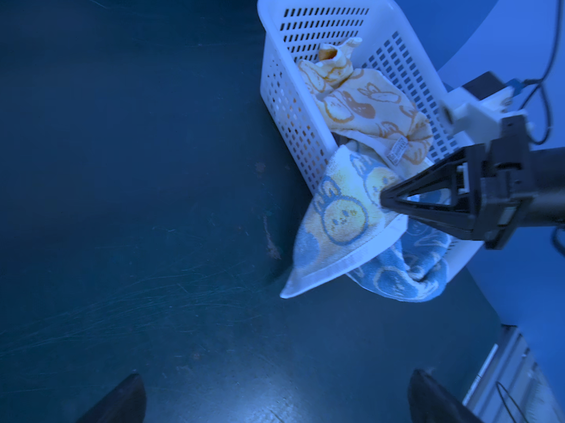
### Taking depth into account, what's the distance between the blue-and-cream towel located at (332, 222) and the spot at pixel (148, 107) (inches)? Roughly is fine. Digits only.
9

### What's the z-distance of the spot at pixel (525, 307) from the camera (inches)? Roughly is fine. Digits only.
18

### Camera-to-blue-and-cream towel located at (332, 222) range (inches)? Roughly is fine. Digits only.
11

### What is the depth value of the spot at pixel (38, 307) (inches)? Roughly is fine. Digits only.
8

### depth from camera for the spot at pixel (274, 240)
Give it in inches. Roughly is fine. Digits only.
12

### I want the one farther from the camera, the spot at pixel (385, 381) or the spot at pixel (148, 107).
spot at pixel (385, 381)

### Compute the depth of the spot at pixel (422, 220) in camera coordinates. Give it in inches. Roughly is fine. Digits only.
9

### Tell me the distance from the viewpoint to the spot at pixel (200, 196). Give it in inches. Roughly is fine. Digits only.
11

